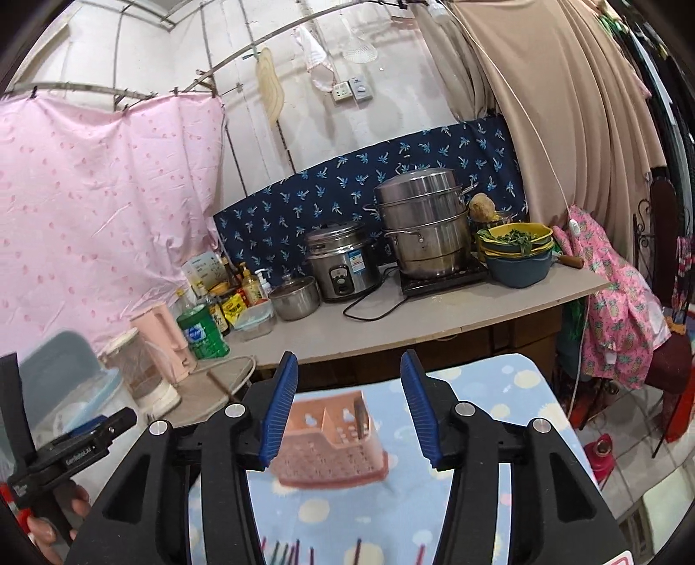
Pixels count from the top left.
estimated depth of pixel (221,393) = 57.8cm
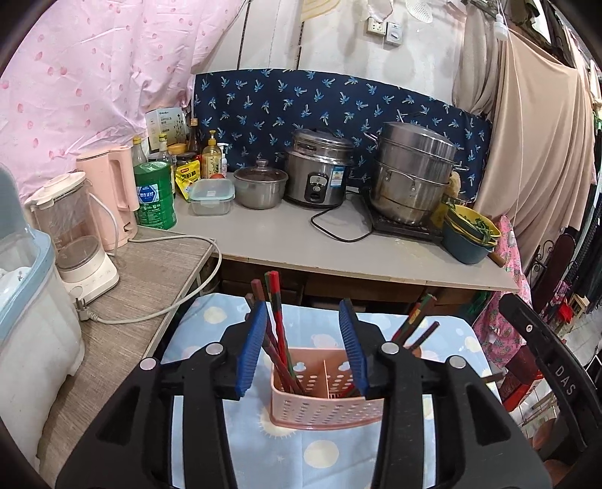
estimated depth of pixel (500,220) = 85.0cm
